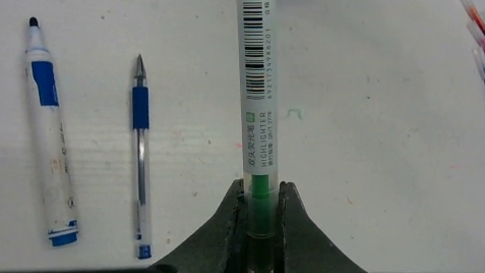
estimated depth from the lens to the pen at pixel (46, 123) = 22.8 centimeters
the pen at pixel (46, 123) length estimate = 13.7 centimeters
